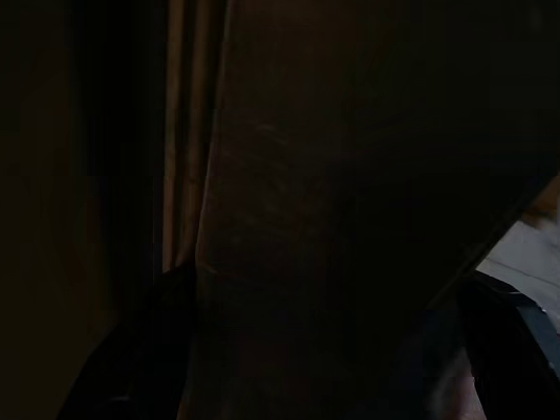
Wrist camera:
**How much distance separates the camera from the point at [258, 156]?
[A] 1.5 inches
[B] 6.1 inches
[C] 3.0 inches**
[C]

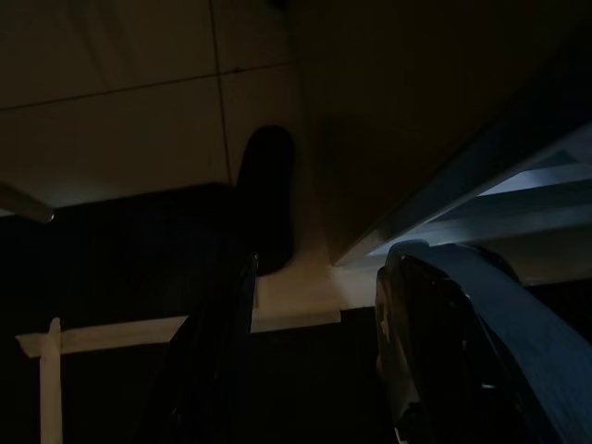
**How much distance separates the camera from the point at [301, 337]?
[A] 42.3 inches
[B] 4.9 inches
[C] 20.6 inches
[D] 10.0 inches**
[C]

